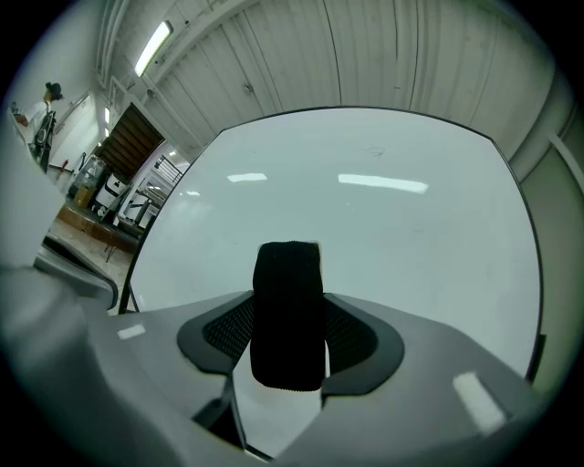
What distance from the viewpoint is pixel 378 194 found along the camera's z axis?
0.622 feet

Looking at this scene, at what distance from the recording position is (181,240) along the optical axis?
0.301 meters

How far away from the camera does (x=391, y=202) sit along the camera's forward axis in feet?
0.582

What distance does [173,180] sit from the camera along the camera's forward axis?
10.124 feet

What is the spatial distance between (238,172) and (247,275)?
267 mm

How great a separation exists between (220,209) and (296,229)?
0.195 m

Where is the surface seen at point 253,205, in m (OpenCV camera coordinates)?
(-0.077, -0.049, 0.262)

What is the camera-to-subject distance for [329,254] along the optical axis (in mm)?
178

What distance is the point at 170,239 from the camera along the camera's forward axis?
0.324 m

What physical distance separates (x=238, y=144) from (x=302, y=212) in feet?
1.306

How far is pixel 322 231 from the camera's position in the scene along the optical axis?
195mm

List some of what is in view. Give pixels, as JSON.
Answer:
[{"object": "eraser", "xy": [287, 314]}]

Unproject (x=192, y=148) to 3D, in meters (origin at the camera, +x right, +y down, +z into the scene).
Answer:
(-2.509, -2.055, 2.688)

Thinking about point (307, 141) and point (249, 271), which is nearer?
point (249, 271)

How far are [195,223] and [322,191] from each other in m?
0.308

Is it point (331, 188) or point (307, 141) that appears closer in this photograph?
point (331, 188)

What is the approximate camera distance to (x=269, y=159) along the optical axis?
0.314 m

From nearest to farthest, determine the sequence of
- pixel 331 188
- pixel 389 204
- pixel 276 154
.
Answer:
pixel 389 204
pixel 331 188
pixel 276 154
